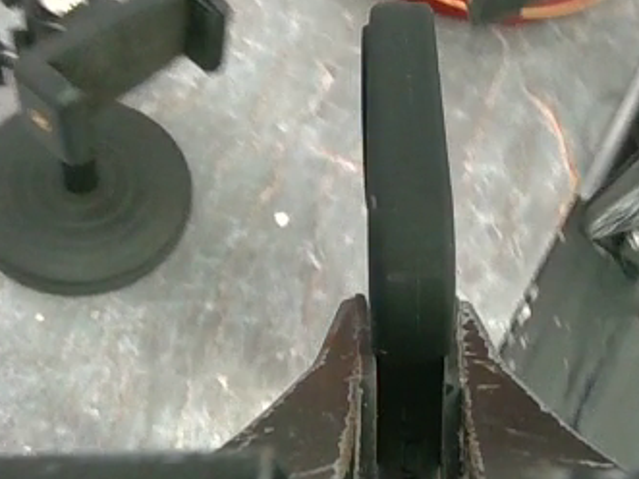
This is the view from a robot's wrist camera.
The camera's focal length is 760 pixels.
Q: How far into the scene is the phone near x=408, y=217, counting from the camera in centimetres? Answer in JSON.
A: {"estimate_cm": 11.0}
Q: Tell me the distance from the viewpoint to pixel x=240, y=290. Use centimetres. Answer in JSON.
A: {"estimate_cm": 42.8}
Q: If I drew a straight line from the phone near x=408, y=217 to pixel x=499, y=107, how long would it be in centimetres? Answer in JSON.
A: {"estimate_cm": 42.4}
